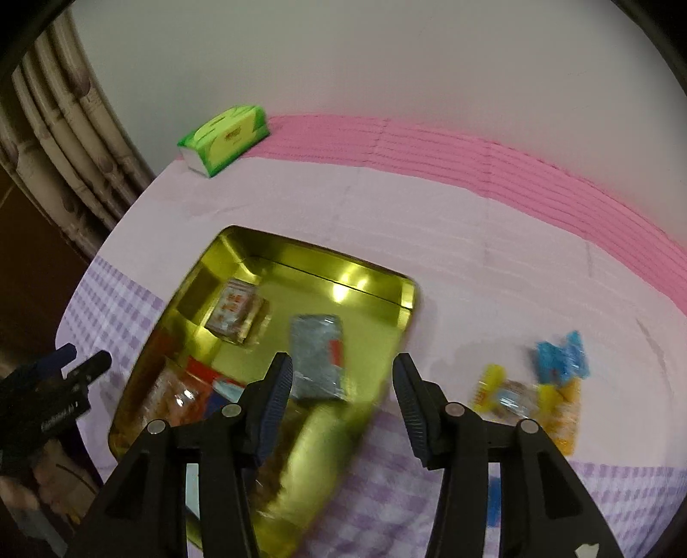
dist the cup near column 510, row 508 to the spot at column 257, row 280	no cup visible
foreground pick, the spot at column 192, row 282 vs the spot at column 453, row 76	the spot at column 192, row 282
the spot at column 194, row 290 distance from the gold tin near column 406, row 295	7 inches
